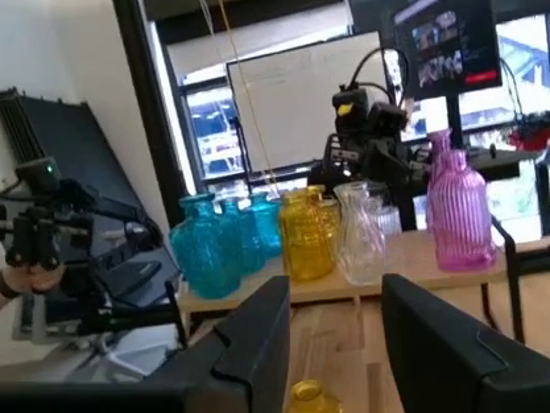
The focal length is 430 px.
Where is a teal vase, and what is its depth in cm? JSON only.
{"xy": [201, 238], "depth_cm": 52.0}
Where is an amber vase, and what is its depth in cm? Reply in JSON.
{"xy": [306, 243], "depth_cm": 52.0}
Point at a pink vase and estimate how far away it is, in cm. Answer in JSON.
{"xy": [462, 218], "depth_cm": 46.4}
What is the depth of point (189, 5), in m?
3.369
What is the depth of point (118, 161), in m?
3.485
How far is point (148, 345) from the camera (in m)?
2.528
